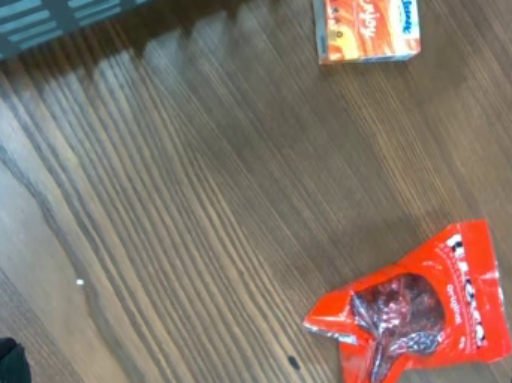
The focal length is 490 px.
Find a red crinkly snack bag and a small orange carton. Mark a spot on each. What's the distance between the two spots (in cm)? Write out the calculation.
Red crinkly snack bag: pixel (415, 317), depth ~ 34.3 cm
Small orange carton: pixel (366, 14), depth ~ 34.9 cm
Difference in the image plane ~ 22.0 cm
Depth difference = 34.9 - 34.3 = 0.6 cm
Distance = sqrt(difference in the image plane**2 + depth difference**2) = sqrt(22.0**2 + 0.6**2) = 22.0 cm
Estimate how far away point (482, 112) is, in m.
0.402
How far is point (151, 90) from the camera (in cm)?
34.5
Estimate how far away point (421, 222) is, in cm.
39.0
